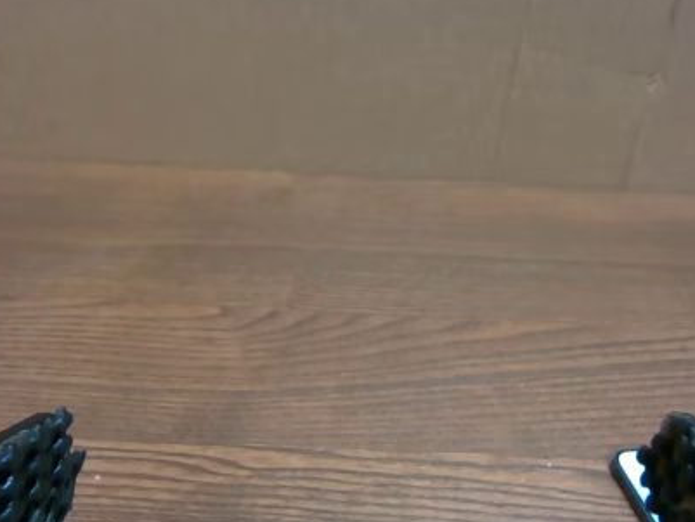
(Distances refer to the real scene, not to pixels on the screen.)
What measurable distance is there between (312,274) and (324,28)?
263mm

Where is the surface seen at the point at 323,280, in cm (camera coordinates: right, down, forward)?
(-1.9, 1.5, 44.2)

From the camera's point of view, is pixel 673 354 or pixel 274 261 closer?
pixel 673 354

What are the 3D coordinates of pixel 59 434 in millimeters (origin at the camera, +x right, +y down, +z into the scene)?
(-44, 27, 87)

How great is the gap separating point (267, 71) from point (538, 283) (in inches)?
13.30

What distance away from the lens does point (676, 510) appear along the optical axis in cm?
8.8

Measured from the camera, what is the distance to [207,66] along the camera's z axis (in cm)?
57.0

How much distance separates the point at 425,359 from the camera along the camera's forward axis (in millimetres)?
369

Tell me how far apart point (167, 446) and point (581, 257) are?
37.1 centimetres

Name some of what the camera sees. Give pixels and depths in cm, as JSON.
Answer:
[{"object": "brown cardboard wall", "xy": [342, 52], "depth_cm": 56.3}]

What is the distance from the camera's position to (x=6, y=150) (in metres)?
0.613

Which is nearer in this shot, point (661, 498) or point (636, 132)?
point (661, 498)

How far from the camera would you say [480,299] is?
430 millimetres

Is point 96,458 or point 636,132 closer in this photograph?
point 96,458

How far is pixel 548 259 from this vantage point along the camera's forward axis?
1.599 ft

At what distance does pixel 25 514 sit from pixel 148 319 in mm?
323

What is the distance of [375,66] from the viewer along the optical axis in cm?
57.0

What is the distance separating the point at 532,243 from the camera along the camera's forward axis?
51.0 cm
